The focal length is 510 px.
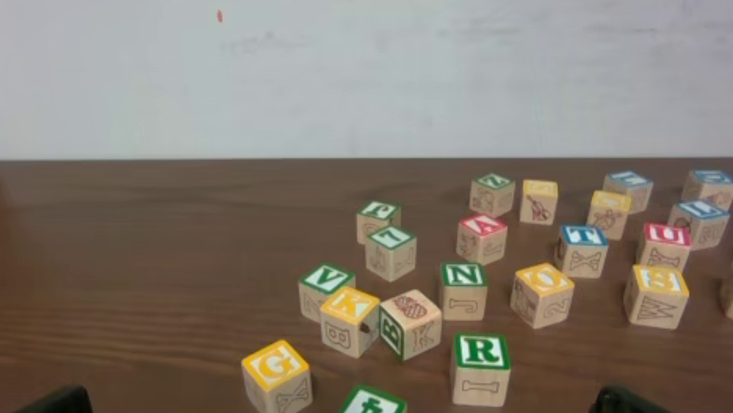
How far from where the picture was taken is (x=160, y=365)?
0.327 metres

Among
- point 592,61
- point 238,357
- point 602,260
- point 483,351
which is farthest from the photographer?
point 592,61

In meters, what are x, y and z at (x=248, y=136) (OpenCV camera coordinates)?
(-0.147, -0.085, 0.627)

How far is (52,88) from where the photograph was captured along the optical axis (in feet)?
2.011

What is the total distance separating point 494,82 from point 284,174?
0.845 ft

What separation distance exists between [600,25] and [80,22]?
1.874 ft

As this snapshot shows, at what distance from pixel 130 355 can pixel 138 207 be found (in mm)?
233

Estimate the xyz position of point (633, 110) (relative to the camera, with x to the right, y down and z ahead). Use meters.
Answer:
(0.296, -0.106, 0.590)

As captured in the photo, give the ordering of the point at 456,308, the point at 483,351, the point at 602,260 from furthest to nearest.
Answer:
the point at 602,260 > the point at 456,308 > the point at 483,351

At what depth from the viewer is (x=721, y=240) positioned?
45.3 cm

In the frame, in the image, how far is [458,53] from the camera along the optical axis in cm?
56.9

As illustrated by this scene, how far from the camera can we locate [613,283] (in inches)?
15.71

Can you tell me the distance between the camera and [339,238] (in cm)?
46.5

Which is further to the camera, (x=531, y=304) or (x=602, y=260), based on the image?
(x=602, y=260)

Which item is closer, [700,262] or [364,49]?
[700,262]

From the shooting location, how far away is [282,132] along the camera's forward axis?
622mm

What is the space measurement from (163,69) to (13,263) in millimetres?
277

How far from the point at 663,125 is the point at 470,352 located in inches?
17.47

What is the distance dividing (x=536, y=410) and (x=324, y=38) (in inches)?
17.07

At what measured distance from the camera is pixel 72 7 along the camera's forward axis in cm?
56.8

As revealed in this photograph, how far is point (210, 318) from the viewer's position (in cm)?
36.8

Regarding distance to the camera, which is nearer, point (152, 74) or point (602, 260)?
point (602, 260)

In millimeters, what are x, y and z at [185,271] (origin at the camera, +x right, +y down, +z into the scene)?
(-155, 55, 423)
